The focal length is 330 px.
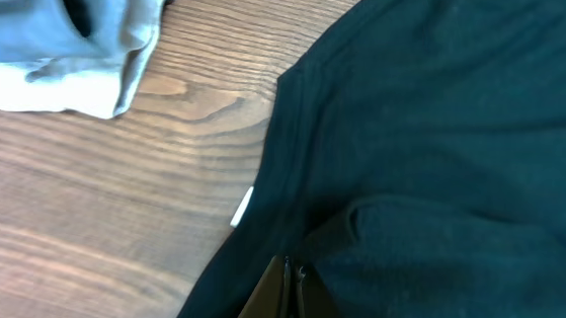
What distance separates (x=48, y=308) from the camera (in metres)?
0.21

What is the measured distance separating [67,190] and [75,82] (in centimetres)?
7.2

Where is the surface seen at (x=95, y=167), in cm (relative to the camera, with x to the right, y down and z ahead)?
(-12.4, 0.6, 22.1)

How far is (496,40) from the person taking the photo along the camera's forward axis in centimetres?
21.1

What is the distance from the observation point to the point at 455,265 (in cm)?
19.7

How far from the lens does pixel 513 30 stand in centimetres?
21.1

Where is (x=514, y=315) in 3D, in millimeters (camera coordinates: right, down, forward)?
(140, 94, 192)

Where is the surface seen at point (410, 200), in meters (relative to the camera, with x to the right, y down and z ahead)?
(0.080, 0.026, 0.203)

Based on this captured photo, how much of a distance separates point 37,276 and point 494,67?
32.7cm

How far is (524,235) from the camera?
196 mm

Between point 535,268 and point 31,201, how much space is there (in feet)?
1.06

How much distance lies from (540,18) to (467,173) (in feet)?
0.38

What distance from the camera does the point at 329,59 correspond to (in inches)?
8.53

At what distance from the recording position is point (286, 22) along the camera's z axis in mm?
223

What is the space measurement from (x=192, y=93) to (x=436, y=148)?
163mm

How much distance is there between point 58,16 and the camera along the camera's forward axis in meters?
0.14

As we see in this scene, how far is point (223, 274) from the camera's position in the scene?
0.20 meters

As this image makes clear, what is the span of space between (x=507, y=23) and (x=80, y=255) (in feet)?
1.05
